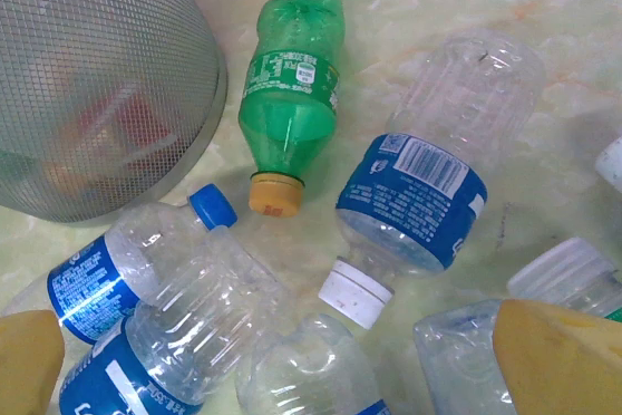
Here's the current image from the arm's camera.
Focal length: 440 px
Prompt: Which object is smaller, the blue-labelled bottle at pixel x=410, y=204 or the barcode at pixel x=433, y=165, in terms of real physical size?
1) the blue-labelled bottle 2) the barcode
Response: 2)

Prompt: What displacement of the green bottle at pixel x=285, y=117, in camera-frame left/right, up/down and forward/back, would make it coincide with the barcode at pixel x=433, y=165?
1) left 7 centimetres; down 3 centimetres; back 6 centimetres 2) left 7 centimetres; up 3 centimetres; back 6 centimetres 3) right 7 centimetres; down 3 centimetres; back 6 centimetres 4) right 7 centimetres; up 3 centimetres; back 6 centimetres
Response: 3)

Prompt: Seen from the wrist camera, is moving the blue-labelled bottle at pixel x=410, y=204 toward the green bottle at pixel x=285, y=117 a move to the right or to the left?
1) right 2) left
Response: 2)

